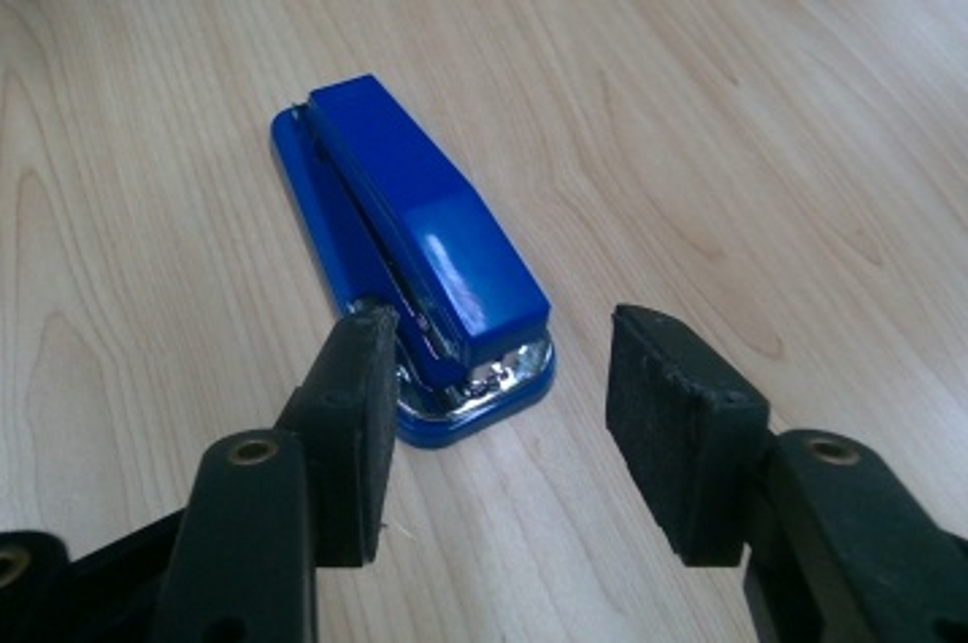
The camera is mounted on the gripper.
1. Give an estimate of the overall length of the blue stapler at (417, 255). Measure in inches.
Probably 4.6 in.
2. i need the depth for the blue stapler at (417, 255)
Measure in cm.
I'd say 15.1 cm.
